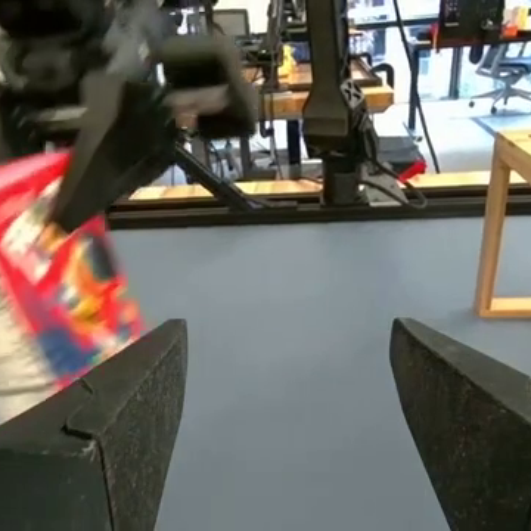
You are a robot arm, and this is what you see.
Along the horizontal axis, does the gripper sit right of the small red cardboard cereal box at (x=19, y=282)? Reply YES or NO.
Answer:
YES
Will the fingertips go beyond the small red cardboard cereal box at (x=19, y=282) if the gripper is pushed forward 90 mm? Reply YES or NO.
Answer:
YES
